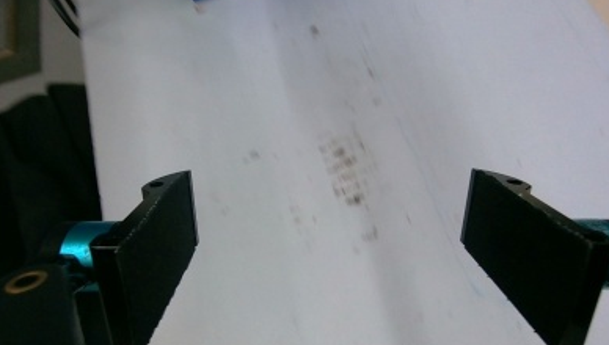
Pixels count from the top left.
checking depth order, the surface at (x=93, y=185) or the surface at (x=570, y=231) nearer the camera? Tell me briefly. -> The surface at (x=570, y=231) is closer.
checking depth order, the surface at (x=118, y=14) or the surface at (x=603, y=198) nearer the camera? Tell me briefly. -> The surface at (x=603, y=198) is closer.
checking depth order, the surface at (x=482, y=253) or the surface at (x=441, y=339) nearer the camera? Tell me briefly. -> The surface at (x=482, y=253) is closer.
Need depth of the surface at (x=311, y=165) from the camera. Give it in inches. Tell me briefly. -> I'd say 12.3 inches.
